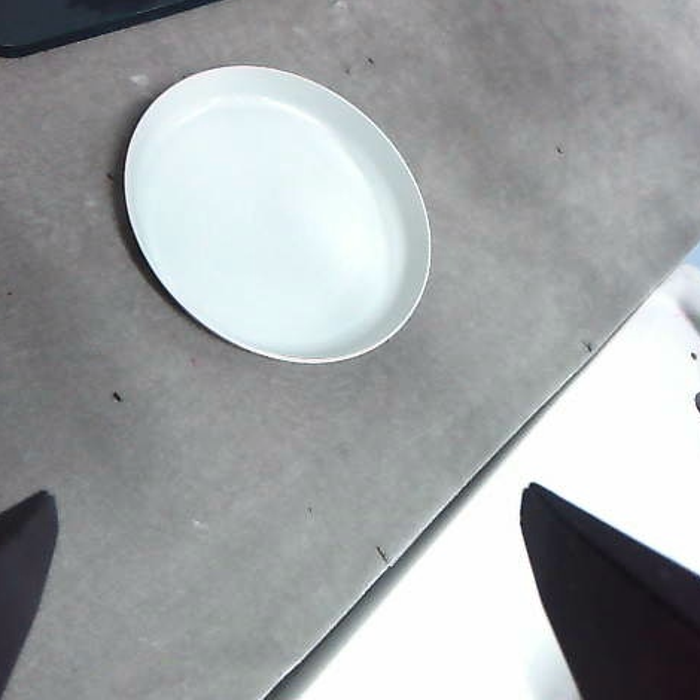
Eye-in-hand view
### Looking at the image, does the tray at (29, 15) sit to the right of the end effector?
no

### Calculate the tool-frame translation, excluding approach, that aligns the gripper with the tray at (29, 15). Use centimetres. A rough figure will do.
The gripper should go 14cm left and 11cm up.

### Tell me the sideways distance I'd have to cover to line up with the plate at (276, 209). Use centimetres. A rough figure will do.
Looks like 1cm left.

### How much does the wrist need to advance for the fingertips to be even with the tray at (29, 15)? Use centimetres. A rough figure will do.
I'd say 31cm.

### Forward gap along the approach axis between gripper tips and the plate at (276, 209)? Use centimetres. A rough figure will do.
Still 30cm.

